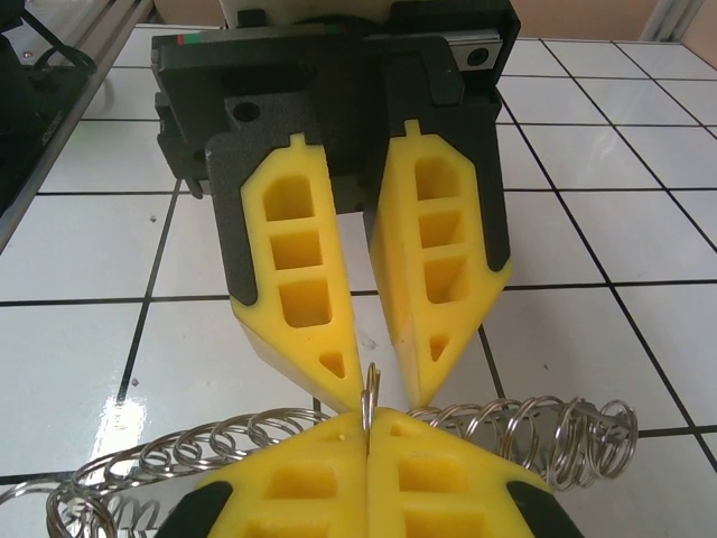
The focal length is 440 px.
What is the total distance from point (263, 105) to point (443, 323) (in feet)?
0.218

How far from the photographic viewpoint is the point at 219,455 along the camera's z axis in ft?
0.679

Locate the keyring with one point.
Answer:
(527, 430)

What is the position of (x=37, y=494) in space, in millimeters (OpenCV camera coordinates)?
(-142, 98, 195)

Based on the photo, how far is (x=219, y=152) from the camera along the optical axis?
0.098 metres

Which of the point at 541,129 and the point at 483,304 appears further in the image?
the point at 541,129

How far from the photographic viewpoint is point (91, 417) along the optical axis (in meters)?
0.218

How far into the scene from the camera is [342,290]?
9.9cm

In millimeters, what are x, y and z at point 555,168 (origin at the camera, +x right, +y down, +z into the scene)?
(171, -91, 383)

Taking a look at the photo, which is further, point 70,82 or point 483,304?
point 70,82

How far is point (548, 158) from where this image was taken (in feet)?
1.286

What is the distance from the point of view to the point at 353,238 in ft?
1.021

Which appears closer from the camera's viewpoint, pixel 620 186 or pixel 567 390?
pixel 567 390

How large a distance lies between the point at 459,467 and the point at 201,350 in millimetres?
206

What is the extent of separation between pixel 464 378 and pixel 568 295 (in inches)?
3.98

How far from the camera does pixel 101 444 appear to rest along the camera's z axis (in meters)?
0.210

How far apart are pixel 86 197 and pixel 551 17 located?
63.6 centimetres

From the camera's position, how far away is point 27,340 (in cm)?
24.3
